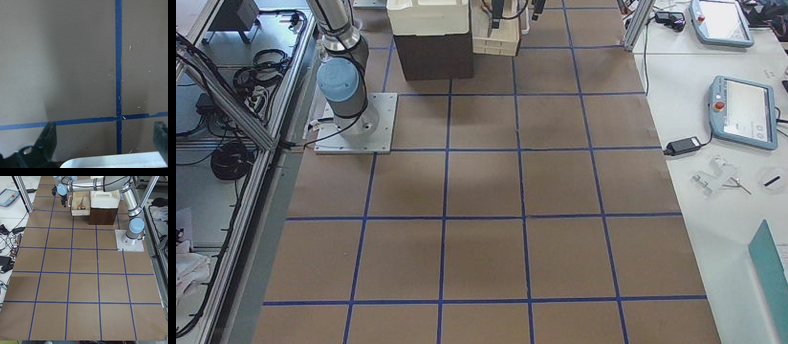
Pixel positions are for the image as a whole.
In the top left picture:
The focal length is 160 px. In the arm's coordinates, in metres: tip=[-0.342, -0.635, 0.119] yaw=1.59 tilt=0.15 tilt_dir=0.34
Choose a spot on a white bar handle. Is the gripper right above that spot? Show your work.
White bar handle: at (118, 161)
Spot straight below the gripper: (97, 82)
Gap right in the image ≈ 0.011 m
Gap up in the image ≈ -0.024 m
Image right, in the arm's axes = (cos(yaw), sin(yaw)) = (cos(1.59), sin(1.59)) = (-0.019, 1.000)
Image up, in the arm's axes = (-sin(yaw), cos(yaw)) = (-1.000, -0.019)
Move = gap right · image right + gap up · image up = 0.011 · (-0.019, 1.000) + (-0.024) · (-1.000, -0.019) = (0.024, 0.011) m
Goal = tip + move = (-0.342, -0.635) + (0.024, 0.011) = (-0.318, -0.624) m
Distance to move = √(0.024² + 0.011²) = 0.026 m
Lined up (within 0.02 m)? 0.026 ≥ 0.02, so no
